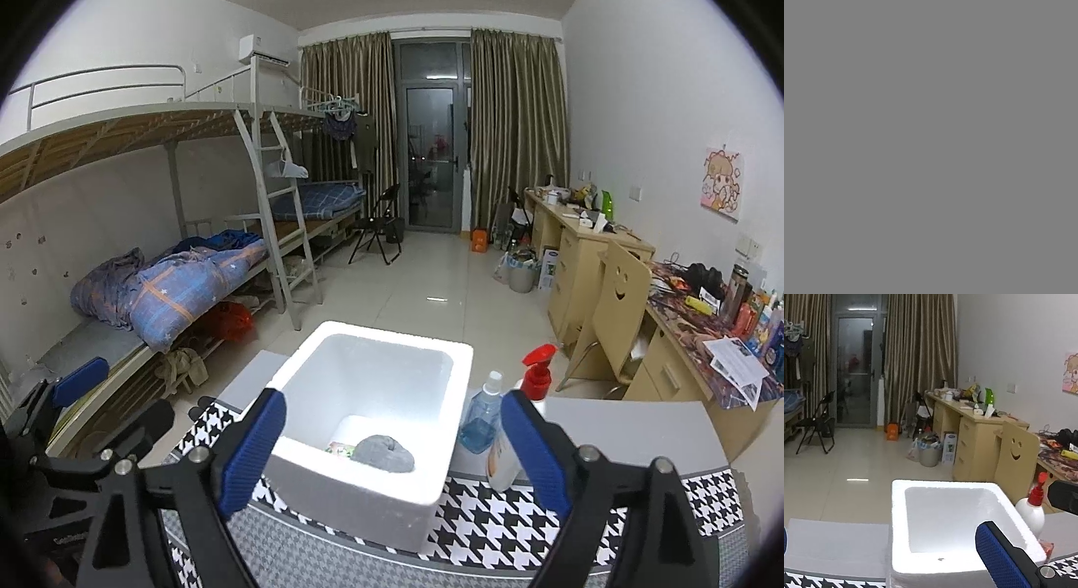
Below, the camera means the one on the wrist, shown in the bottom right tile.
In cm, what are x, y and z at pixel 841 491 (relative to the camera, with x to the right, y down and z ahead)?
(-77.7, 44.4, 186.8)

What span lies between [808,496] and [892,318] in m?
2.92

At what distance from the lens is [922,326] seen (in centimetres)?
338.6

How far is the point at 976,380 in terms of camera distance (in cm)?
304.5

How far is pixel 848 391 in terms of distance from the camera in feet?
11.79

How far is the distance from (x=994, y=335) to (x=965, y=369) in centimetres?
95.6

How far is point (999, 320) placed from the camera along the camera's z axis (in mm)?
2322

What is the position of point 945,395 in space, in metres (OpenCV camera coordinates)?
(0.185, -0.547, 2.764)

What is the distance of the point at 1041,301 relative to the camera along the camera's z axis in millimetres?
1585

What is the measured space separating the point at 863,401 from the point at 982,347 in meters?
2.11

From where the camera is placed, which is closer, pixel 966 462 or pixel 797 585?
pixel 797 585

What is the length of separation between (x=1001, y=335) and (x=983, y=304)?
0.68 meters

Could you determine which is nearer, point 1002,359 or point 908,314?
point 1002,359

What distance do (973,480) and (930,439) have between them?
0.84 metres

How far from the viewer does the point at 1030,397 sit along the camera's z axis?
1.94 m

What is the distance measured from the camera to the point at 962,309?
129.44 inches

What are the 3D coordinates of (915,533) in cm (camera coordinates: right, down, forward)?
(-2.1, 14.8, 34.6)

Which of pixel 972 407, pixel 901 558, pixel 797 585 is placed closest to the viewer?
pixel 901 558

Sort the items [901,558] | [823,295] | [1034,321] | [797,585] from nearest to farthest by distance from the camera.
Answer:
[901,558]
[797,585]
[1034,321]
[823,295]

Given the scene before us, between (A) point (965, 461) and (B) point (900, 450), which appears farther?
(B) point (900, 450)

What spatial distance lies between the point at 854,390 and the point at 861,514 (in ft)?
8.38

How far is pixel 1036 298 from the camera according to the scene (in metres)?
1.64

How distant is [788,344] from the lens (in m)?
2.13
